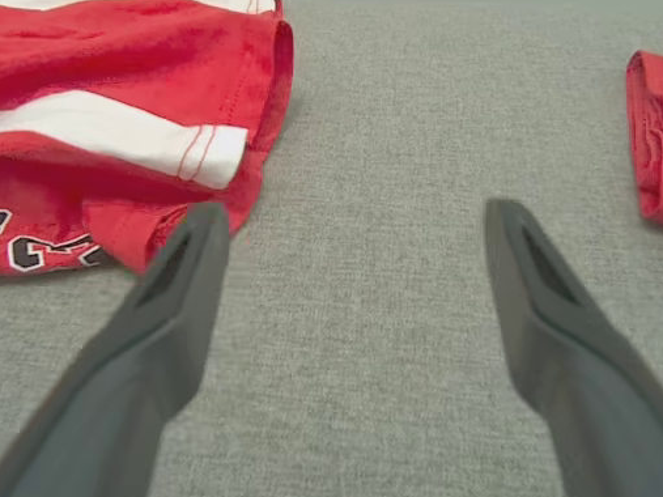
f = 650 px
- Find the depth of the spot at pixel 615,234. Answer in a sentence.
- The range from the camera to the spot at pixel 615,234 is 233 mm.
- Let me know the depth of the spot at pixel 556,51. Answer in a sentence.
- Along the camera's viewing axis, the spot at pixel 556,51 is 333 mm out.
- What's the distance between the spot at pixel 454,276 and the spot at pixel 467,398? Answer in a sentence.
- The spot at pixel 454,276 and the spot at pixel 467,398 sit about 44 mm from each other.
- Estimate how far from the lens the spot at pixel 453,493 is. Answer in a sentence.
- The estimated depth of the spot at pixel 453,493 from the camera is 175 mm.
